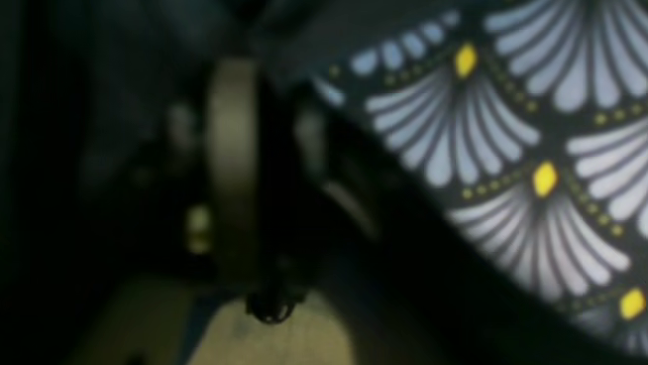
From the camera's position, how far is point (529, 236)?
11.0 cm

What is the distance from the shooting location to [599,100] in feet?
0.33

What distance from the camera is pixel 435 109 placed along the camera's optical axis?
106 mm

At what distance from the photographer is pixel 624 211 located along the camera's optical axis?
4.13 inches

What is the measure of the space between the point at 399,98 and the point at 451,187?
0.02 m

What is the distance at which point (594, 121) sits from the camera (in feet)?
0.33

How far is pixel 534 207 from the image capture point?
0.11 m

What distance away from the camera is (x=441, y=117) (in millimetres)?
107

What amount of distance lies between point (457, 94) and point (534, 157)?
0.02 metres

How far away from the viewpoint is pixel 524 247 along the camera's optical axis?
0.11 metres

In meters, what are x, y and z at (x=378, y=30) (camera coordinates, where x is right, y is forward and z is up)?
(0.010, 0.101, 0.029)

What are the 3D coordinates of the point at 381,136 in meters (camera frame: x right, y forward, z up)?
(0.011, 0.109, 0.009)

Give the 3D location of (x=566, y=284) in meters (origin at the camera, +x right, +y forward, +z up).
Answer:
(0.046, 0.111, -0.019)

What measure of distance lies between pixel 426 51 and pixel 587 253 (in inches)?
1.90

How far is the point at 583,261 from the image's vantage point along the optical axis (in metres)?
0.11
